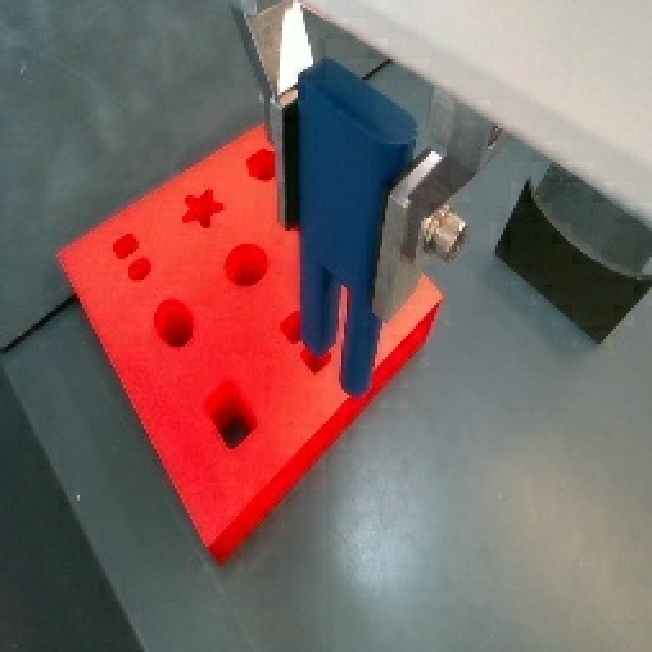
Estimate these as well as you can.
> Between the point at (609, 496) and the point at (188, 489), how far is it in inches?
Estimated: 12.8 inches.
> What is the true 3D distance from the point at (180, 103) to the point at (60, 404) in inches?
They're about 9.5 inches apart.
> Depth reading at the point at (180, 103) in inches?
That's 15.9 inches.
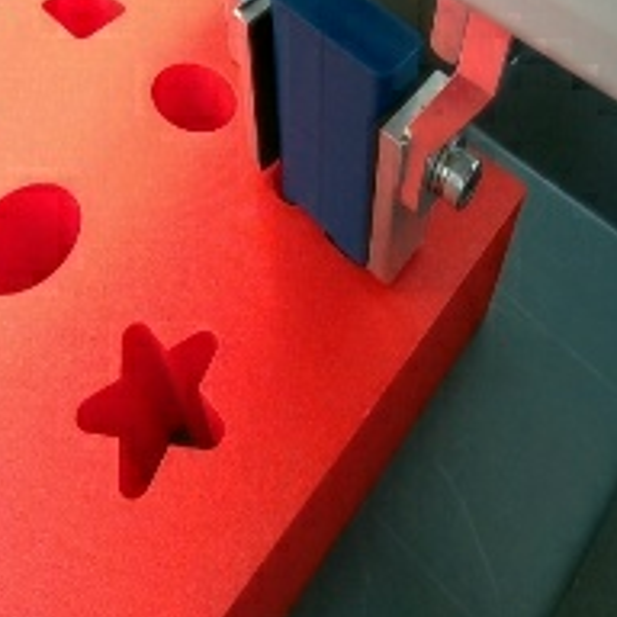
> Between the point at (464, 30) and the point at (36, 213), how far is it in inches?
Estimated: 5.5 inches.
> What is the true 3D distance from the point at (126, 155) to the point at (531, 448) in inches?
They're about 6.1 inches apart.
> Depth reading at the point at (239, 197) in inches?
That's 6.1 inches.
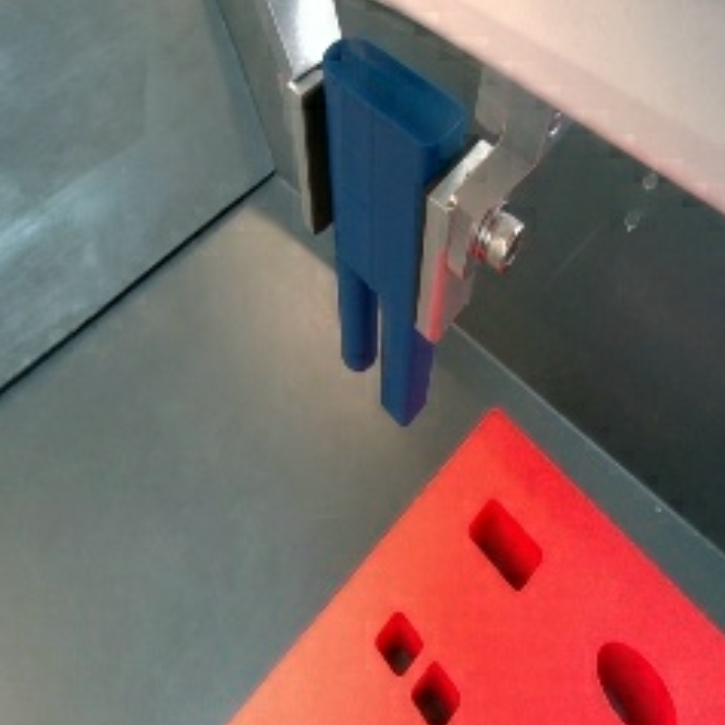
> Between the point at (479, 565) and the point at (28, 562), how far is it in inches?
Estimated: 11.6 inches.
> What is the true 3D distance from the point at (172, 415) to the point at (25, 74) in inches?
They're about 10.2 inches apart.
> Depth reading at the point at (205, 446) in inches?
That's 13.8 inches.
